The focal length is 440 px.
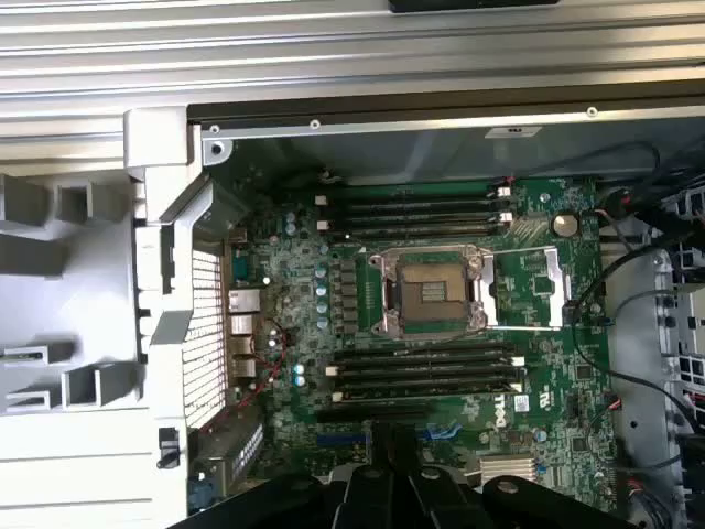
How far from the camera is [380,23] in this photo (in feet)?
1.29

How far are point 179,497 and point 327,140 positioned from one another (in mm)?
193

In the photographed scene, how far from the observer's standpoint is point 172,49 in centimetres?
39.1

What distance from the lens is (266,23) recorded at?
15.45 inches

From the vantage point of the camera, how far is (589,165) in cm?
33.7

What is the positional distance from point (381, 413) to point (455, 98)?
244 mm

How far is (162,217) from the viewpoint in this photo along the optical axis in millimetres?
220

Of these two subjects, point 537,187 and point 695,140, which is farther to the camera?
point 537,187

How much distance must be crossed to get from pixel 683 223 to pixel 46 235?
536 millimetres

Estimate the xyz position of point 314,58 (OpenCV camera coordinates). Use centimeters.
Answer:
(-3.4, -19.1, 39.1)

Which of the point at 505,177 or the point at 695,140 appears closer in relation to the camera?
the point at 695,140

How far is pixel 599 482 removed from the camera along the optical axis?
35.5cm

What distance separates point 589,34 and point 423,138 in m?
0.28

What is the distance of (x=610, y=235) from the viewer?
377 millimetres

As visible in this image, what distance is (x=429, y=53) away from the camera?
0.39m

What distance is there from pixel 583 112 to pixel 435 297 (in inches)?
7.19

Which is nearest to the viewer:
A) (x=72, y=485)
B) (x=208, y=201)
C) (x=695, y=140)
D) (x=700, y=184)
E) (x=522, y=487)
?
(x=522, y=487)

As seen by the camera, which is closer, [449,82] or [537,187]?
[537,187]

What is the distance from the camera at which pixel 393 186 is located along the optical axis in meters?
0.37

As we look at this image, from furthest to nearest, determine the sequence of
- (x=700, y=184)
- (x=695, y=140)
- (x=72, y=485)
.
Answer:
(x=72, y=485) > (x=700, y=184) > (x=695, y=140)

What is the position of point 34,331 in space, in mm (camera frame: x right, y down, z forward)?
(-275, 53, 372)

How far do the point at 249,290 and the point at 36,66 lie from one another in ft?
0.97

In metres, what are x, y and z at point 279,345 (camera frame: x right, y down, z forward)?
(-0.060, 0.063, 0.358)
